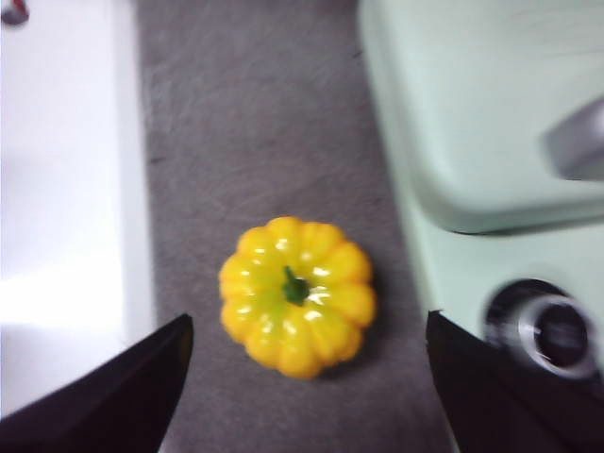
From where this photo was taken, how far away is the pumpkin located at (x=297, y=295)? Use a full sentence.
The distance from the camera to the pumpkin located at (x=297, y=295) is 20.0 centimetres.
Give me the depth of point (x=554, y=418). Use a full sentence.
The depth of point (x=554, y=418) is 7.1 centimetres.
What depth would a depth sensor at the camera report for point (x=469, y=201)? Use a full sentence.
Point (x=469, y=201) lies at roughly 18.4 centimetres from the camera.
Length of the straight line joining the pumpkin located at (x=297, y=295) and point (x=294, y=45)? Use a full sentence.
The actual distance between the pumpkin located at (x=297, y=295) and point (x=294, y=45) is close to 18.9 centimetres.
